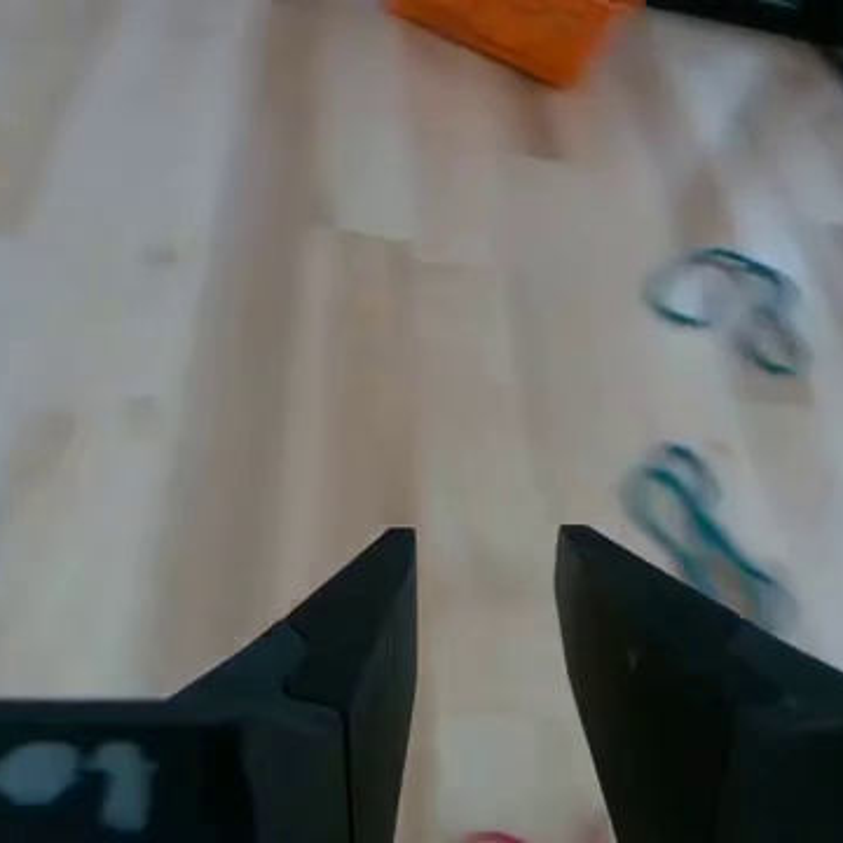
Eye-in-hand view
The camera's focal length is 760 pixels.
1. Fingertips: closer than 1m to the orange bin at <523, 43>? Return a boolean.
True
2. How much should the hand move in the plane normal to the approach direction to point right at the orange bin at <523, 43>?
Right by 0.044m, up by 0.116m
